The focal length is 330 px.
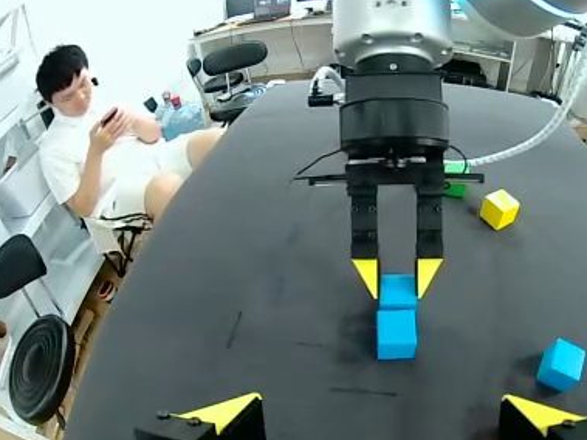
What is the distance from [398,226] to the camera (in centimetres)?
34.5

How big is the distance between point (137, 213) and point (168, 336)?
90.6 cm

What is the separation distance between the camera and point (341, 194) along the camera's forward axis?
0.40 meters

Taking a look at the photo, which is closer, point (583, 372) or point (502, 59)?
point (583, 372)

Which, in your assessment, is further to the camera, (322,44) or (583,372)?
(322,44)

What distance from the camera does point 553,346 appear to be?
0.18 metres

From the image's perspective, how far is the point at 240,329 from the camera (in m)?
0.29

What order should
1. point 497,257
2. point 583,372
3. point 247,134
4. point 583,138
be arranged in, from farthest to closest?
1. point 583,138
2. point 247,134
3. point 497,257
4. point 583,372

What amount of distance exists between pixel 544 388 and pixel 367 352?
159mm

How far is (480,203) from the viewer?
1.148 ft

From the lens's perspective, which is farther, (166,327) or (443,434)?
(166,327)

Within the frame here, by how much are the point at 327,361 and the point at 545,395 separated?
19.1 cm

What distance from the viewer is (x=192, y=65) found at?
2118 millimetres

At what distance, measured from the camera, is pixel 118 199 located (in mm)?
1098

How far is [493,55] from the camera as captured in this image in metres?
1.98

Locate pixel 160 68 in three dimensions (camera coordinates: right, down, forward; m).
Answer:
(-1.066, -1.158, 2.150)

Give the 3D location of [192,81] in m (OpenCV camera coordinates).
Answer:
(-0.779, -1.016, 2.163)

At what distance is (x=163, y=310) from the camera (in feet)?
1.08

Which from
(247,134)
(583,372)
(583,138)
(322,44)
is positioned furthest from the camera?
(322,44)

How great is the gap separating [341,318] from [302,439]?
0.369 ft

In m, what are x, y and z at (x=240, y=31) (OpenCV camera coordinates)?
(-0.514, -1.512, 2.302)

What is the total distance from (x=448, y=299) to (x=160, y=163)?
1.18m

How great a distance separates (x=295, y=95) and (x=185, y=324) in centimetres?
54.4
